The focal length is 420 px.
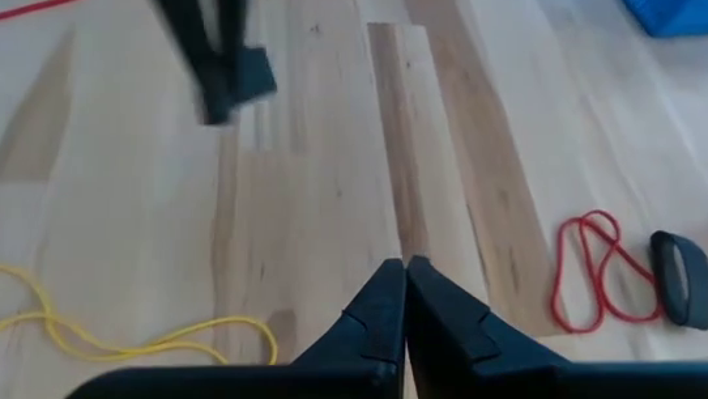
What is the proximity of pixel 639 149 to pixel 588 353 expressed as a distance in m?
0.16

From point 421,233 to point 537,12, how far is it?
9.21 inches

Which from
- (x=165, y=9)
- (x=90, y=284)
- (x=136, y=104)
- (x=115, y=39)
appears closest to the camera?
(x=165, y=9)

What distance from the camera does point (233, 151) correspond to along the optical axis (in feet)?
0.81

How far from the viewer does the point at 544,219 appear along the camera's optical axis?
0.25 metres

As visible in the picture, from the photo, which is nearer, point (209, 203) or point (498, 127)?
point (209, 203)

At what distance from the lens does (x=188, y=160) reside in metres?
0.24

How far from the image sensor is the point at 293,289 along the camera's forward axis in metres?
0.21

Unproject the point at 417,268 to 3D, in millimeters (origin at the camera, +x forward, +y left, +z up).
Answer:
(94, -14, -15)

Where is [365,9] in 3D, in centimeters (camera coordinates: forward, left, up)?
(31.8, -0.9, 14.2)

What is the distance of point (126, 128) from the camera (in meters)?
0.24

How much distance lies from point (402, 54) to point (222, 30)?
0.607ft

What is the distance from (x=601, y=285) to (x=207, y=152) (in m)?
0.24

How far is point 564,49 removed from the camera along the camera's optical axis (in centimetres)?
32.7

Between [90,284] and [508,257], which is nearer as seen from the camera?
[90,284]

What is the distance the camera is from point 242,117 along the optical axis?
25.8cm

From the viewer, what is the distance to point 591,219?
0.837 ft

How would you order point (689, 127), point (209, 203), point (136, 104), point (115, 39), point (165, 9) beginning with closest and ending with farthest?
point (165, 9), point (209, 203), point (136, 104), point (115, 39), point (689, 127)

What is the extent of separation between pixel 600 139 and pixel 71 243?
0.33 metres

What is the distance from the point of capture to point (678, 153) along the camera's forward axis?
291 millimetres

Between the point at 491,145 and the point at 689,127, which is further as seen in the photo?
the point at 689,127

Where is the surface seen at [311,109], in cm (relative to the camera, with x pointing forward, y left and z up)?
(26.8, 2.6, 5.7)

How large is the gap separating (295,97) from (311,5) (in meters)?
0.09
